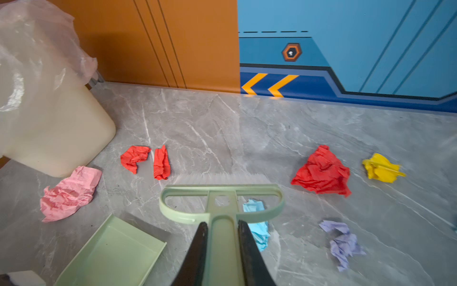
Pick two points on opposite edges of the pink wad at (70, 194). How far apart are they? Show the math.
Physical span ≈ 7.5 cm
Endpoints: (61, 180), (79, 208)
Span in pixels = √((79 − 61)² + (208 − 180)²) = 33 px
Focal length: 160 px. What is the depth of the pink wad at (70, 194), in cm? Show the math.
Depth = focal length × physical span / span in pixels = 160 × 7.5 / 33 = 36.4 cm
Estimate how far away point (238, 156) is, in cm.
37.2
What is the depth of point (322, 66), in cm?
40.6
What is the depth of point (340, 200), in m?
0.291
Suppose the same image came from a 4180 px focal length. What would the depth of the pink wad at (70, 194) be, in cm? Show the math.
Depth = focal length × physical span / span in pixels = 4180 × 7.5 / 33 = 950.0 cm
